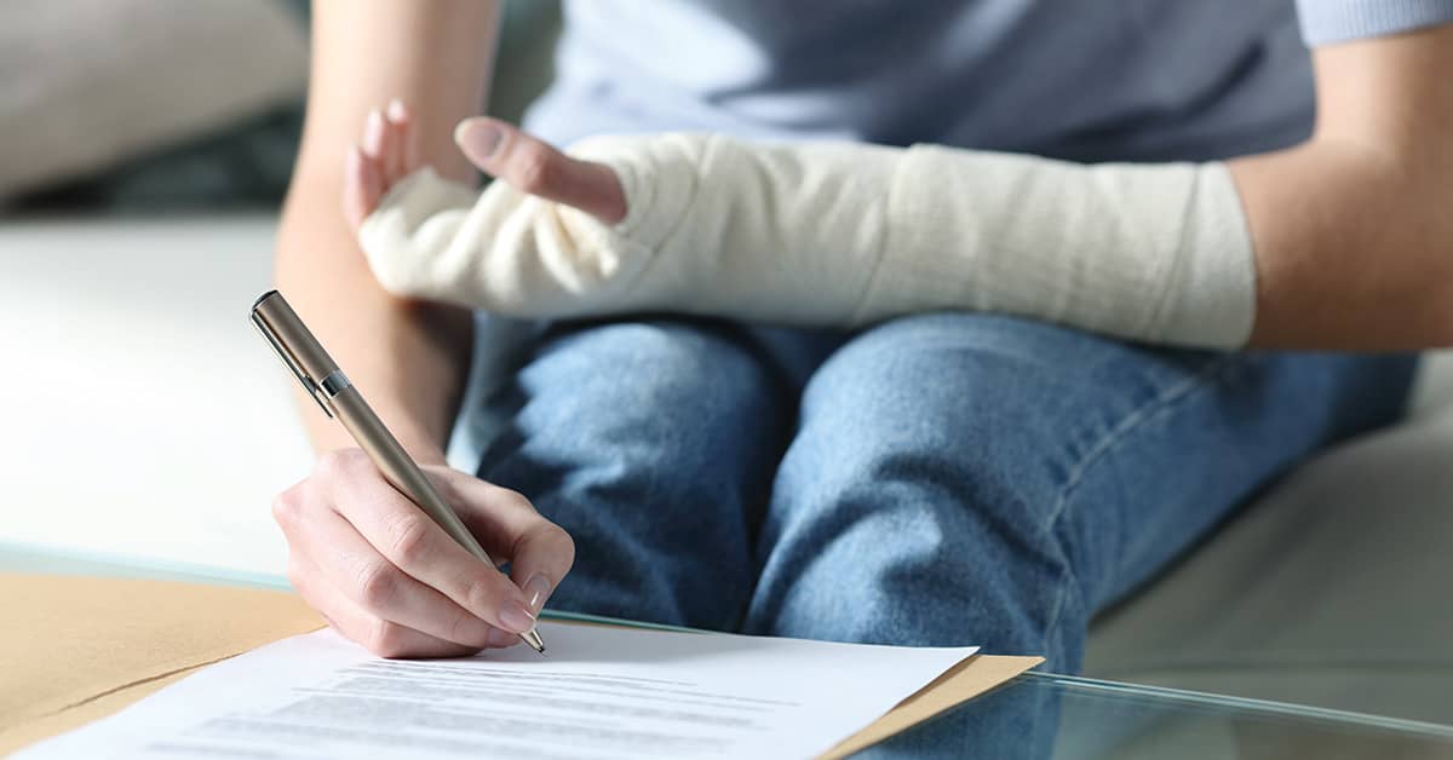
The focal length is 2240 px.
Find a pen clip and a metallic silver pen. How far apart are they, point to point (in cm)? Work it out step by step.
Pen clip: at (291, 362), depth ≈ 64.1 cm
Metallic silver pen: at (359, 419), depth ≈ 64.1 cm
Difference in the image plane ≈ 2.5 cm
Depth difference = 64.1 - 64.1 = 0.0 cm
Distance = √(difference in the image plane² + depth difference²) = √(2.5² + 0.0²) = 2.5 cm
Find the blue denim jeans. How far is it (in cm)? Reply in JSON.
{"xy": [901, 472], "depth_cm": 72.1}
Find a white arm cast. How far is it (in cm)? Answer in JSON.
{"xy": [838, 243], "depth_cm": 80.4}
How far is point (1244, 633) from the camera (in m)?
0.857
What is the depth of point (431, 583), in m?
0.630
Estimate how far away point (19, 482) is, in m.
0.903
